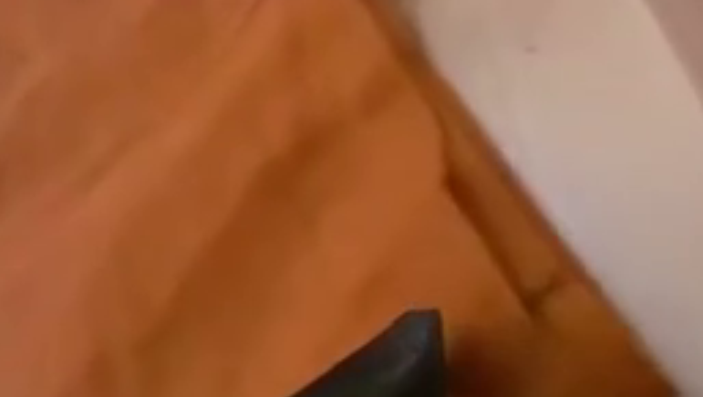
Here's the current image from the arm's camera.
pixel (x=261, y=171) distance from lens: 16.4 cm
which farther pixel (x=542, y=17) vs pixel (x=195, y=86): pixel (x=195, y=86)
distance camera to pixel (x=302, y=130): 16.5 cm
distance from camera to pixel (x=578, y=69): 14.4 cm
pixel (x=578, y=69) / pixel (x=277, y=61) distance: 6.1 cm
measured distance pixel (x=261, y=171) to pixel (x=195, y=86): 3.3 cm
depth at pixel (x=277, y=61): 17.7 cm
sensor-to-pixel (x=343, y=102) distance: 16.4 cm
